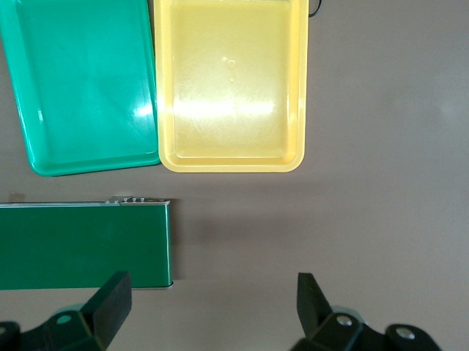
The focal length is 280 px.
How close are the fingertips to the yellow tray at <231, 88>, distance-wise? 42.5cm
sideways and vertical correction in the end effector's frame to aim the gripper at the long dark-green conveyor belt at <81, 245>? 25.5cm to the left, 9.7cm down
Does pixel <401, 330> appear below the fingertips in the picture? yes
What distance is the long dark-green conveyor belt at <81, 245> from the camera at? 48.8cm
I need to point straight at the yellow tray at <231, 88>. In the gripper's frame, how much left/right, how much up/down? 0.5cm to the right, 18.1cm up
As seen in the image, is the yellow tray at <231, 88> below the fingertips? no
